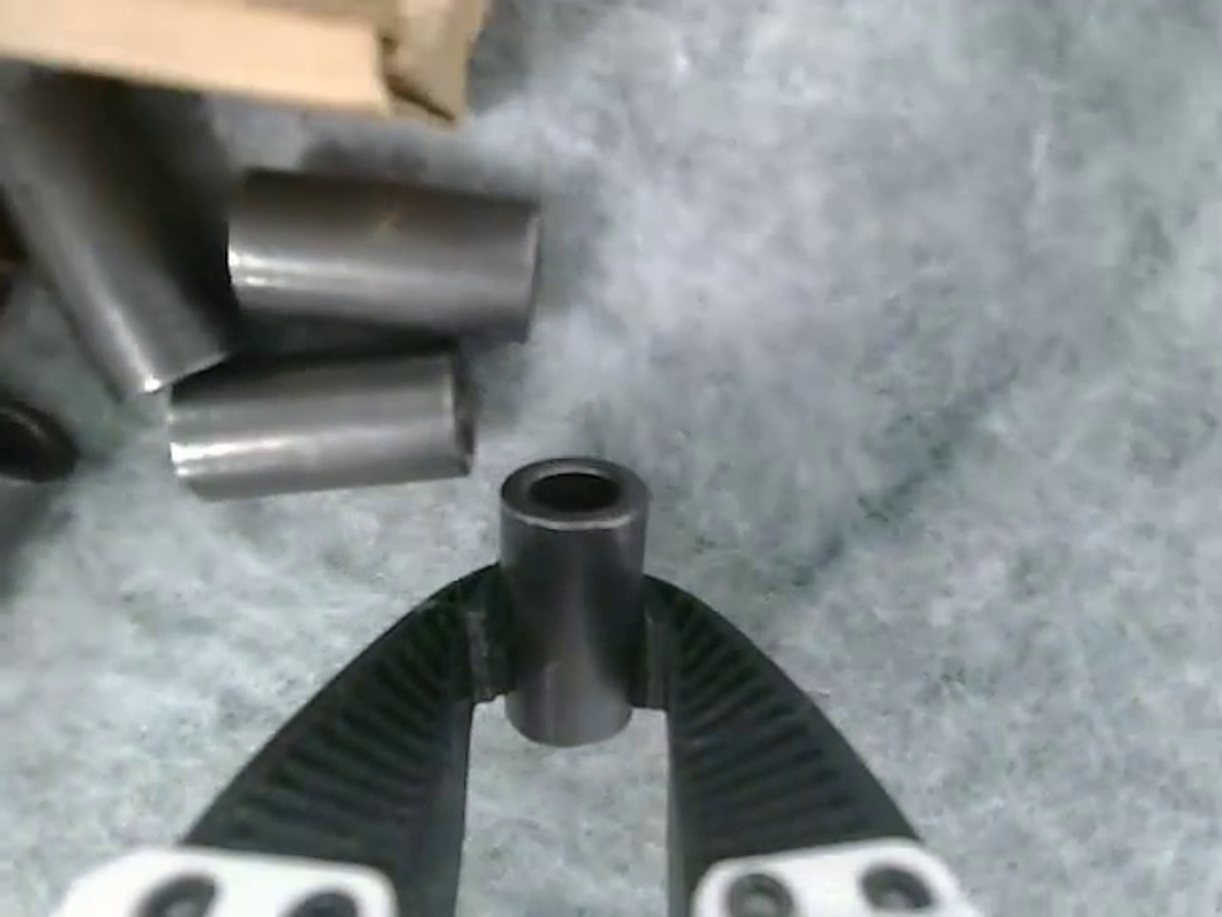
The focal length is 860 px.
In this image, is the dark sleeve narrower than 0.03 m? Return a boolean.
true
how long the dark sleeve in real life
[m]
approximately 0.038 m
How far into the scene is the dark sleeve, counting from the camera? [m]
approximately 0.099 m
